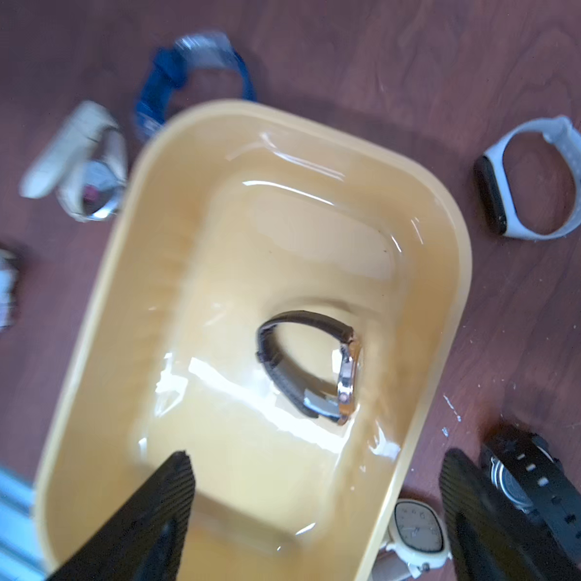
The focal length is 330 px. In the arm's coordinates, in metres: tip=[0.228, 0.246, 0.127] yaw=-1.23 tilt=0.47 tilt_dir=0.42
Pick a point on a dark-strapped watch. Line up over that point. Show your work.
Dark-strapped watch: at (300, 386)
Spot straight below the gripper: (328, 372)
Offset right in the picture ≈ -0.016 m
Offset up in the picture ≈ -0.006 m
Picture right, in the arm's axes = (cos(yaw), sin(yaw)) = (cos(-1.23), sin(-1.23)) = (0.334, -0.942)
Picture up, in the arm's axes = (-sin(yaw), cos(yaw)) = (0.942, 0.334)
Move = offset right × picture right + offset up × picture up = -0.016 × (0.334, -0.942) + (-0.006) × (0.942, 0.334) = (-0.011, 0.013) m
Target = tip + move = (0.228, 0.246) + (-0.011, 0.013) = (0.217, 0.259) m
Distance to move = √((-0.011)² + 0.013²) = 0.017 m
Lined up before moving (within 0.02 m)? 0.017 < 0.02, so yes
